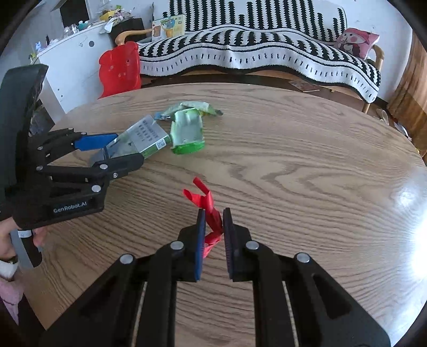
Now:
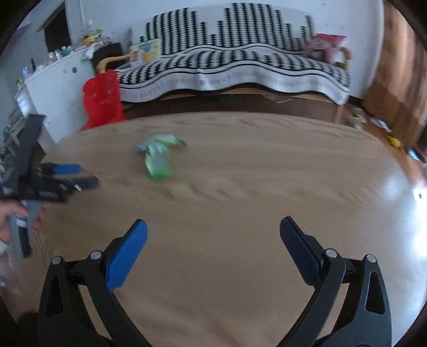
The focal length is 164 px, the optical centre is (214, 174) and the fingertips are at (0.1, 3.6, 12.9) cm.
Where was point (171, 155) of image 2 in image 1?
[203, 124]
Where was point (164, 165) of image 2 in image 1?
[194, 134]
